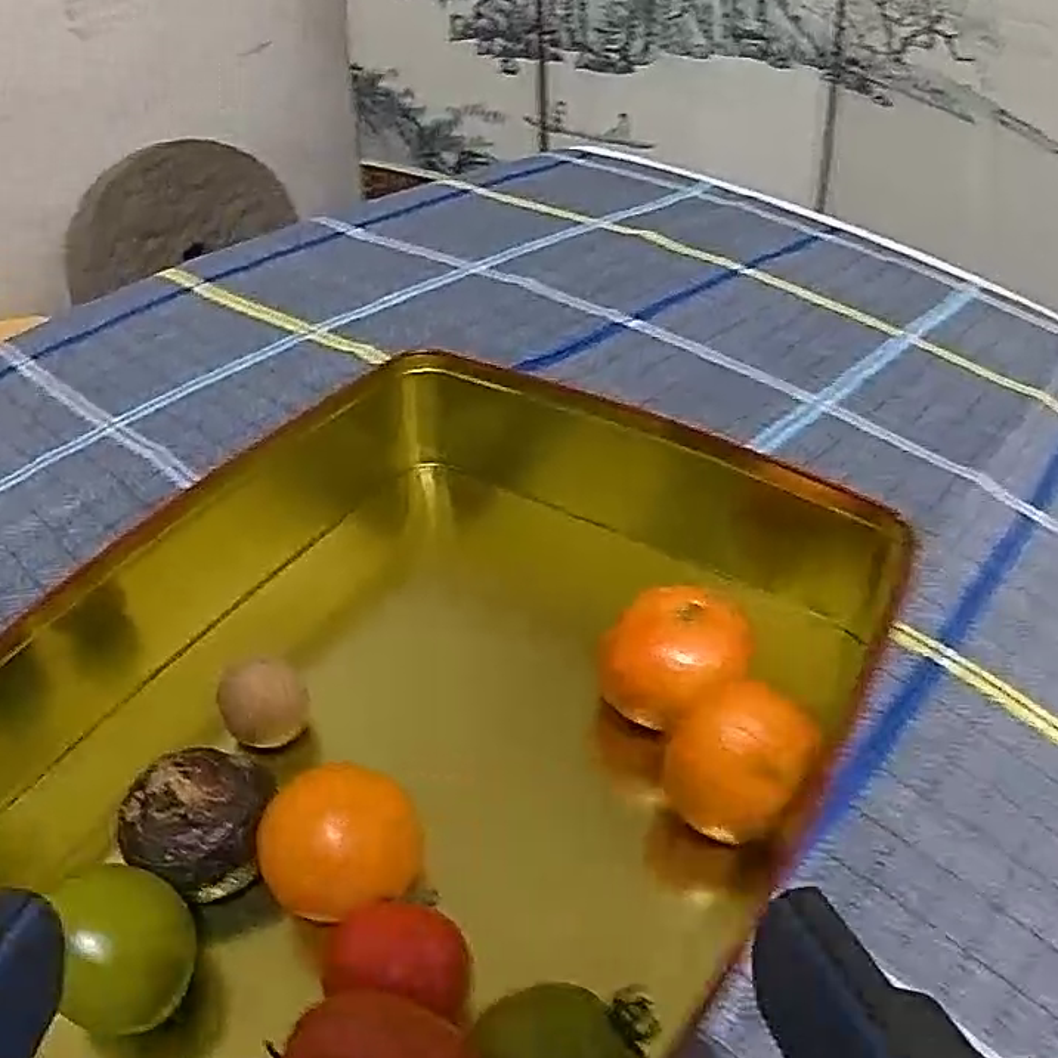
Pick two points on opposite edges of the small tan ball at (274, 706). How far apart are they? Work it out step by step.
True size ~ 2.3 cm
Edges: (219, 706), (309, 706)
Size in the image = 309 - 219 = 90 px
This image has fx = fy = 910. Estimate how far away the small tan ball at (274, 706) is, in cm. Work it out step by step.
Depth = focal length * true size / size in the image = 910 * 2.3 / 90 = 23.3 cm
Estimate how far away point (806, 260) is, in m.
0.470
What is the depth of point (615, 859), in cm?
21.1
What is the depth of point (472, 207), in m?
0.538
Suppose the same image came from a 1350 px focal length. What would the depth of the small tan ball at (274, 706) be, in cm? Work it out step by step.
Depth = focal length * true size / size in the image = 1350 * 2.3 / 90 = 34.5 cm
